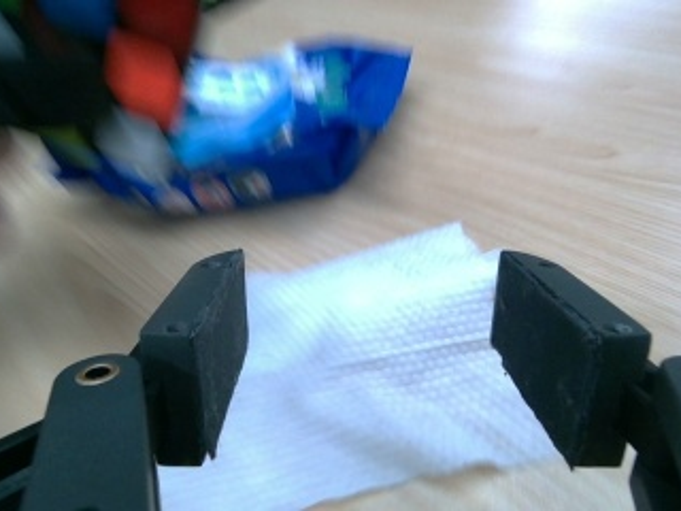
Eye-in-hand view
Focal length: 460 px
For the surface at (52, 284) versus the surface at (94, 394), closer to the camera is the surface at (94, 394).
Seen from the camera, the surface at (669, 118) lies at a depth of 249mm.
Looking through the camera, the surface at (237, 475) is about 162mm away.
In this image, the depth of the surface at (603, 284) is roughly 188mm.
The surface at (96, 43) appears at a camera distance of 152mm.
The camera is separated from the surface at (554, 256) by 202mm.
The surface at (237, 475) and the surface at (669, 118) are 275mm apart.
